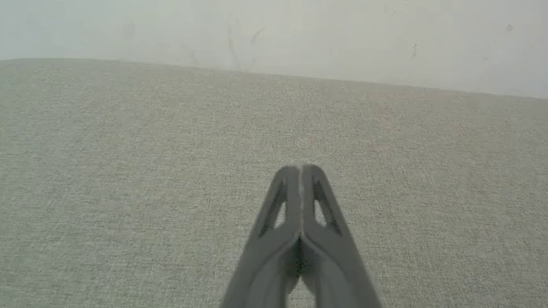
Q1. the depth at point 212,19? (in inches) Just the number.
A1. 22.0

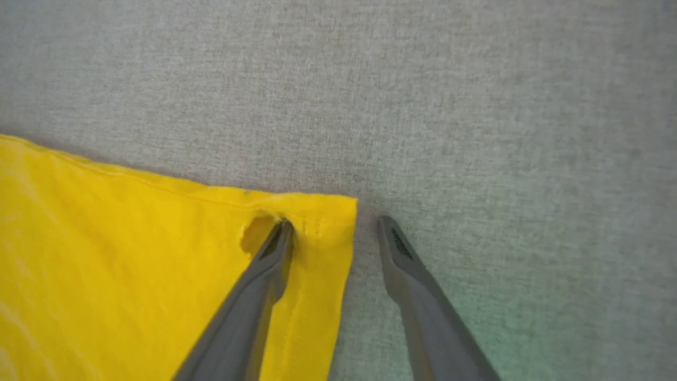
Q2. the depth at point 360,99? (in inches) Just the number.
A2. 4.6

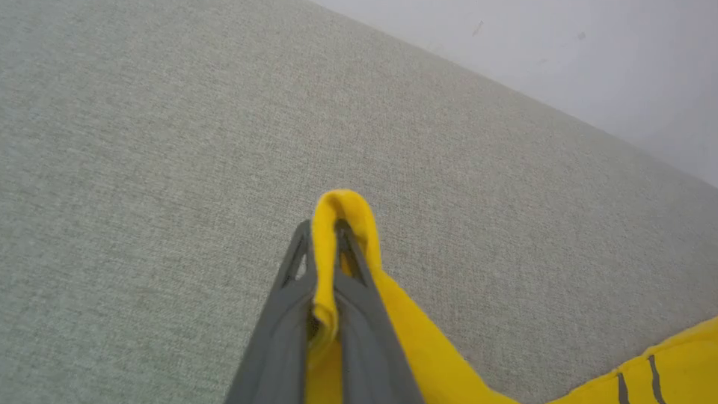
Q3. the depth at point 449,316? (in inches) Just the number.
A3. 7.0

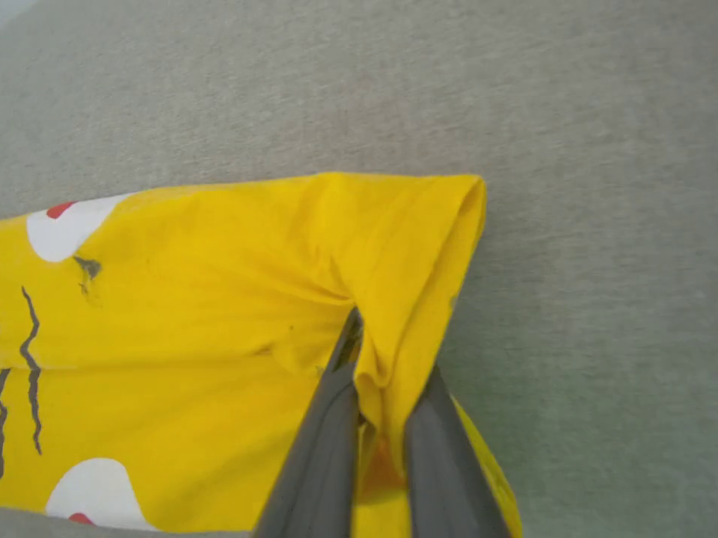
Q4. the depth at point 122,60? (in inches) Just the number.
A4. 9.3

